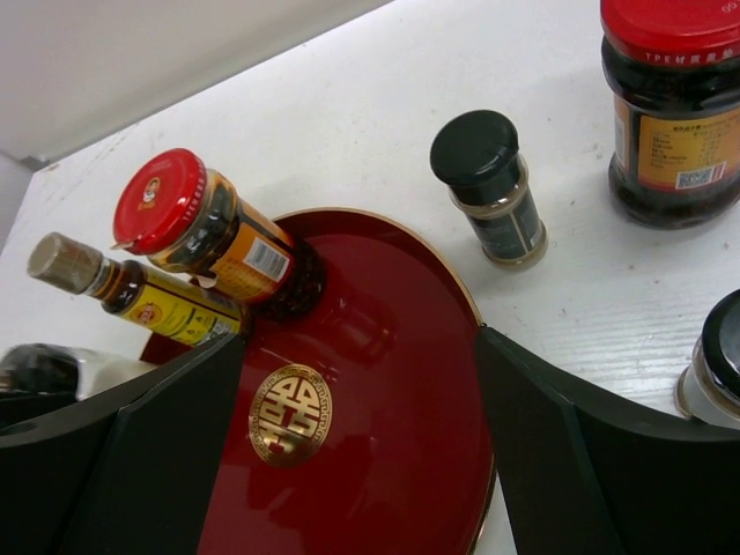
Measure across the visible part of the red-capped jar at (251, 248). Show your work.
True size ~ 14.2 cm
Edge pixels: (128, 185), (323, 286)
Apparent size = sqrt((323 - 128)**2 + (286 - 185)**2) = 220 px
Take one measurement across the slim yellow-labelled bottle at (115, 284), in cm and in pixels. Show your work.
True size ~ 14.8 cm
Edge pixels: (34, 252), (247, 337)
Apparent size = sqrt((247 - 34)**2 + (337 - 252)**2) = 229 px
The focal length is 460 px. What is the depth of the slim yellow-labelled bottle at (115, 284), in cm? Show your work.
Depth = focal length * true size / apparent size = 460 * 14.8 / 229 = 29.7 cm
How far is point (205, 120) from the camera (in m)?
0.525
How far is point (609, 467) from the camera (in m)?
0.065
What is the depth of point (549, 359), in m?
0.256
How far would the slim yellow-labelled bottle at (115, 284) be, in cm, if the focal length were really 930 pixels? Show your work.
Depth = focal length * true size / apparent size = 930 * 14.8 / 229 = 60.1 cm
